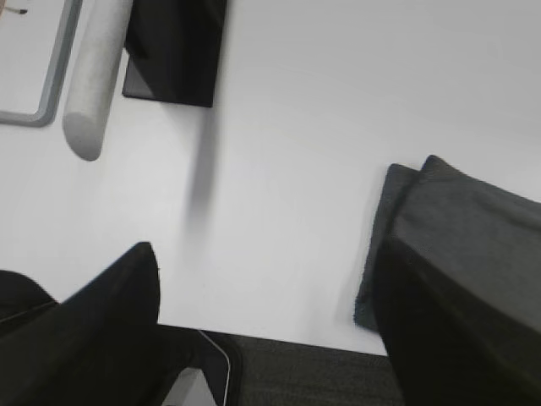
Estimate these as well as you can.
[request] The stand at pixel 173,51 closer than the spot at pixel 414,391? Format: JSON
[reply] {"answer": false}
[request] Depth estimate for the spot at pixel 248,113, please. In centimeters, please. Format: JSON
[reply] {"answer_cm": 36.5}
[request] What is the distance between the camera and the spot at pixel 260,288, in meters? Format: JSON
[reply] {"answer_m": 0.335}
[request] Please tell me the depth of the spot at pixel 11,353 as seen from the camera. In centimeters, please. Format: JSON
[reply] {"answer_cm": 6.8}
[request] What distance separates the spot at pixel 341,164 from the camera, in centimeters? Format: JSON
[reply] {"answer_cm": 35.7}
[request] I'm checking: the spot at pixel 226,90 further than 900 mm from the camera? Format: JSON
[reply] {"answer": false}
